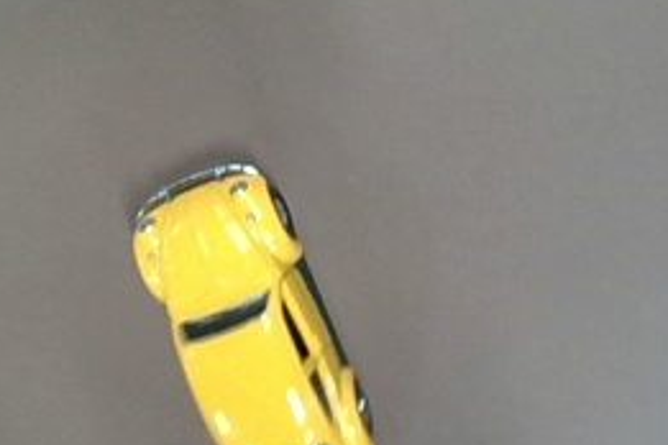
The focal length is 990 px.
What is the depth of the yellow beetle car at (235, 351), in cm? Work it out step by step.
True size ≈ 4.7 cm
Edge pixels: (186, 372), (325, 314)
Size in the image = √((325 - 186)² + (372 - 314)²) = 151 px
Depth = focal length · true size / size in the image = 990 · 4.7 / 151 = 30.8 cm
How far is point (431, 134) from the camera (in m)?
0.301
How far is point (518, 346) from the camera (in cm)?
31.2
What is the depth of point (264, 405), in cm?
29.0
